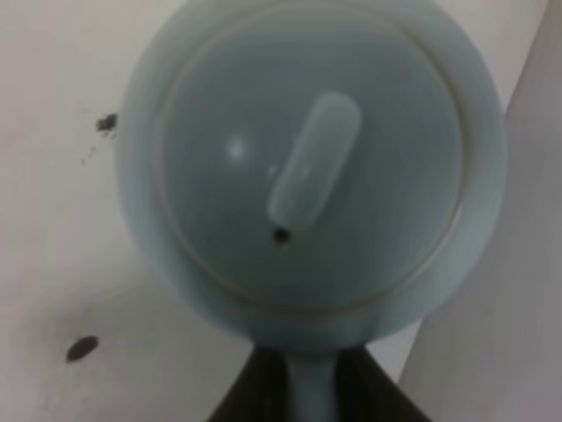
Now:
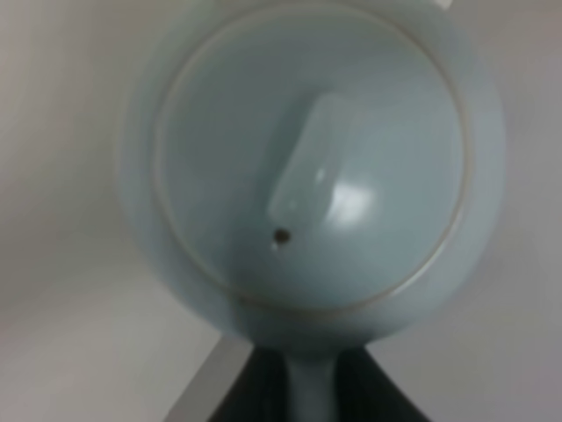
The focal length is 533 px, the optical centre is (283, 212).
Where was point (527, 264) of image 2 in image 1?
out of view
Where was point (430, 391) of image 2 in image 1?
out of view
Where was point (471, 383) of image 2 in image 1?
out of view
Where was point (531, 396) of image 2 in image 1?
out of view
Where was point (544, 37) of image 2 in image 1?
out of view
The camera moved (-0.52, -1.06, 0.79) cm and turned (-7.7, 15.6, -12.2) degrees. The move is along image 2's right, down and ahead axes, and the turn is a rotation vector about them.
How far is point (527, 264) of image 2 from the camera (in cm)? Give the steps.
In image 1: out of view, so can't triangulate
Depth: about 26.5 cm
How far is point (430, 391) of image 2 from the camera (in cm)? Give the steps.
In image 1: out of view, so can't triangulate
Depth: about 28.0 cm
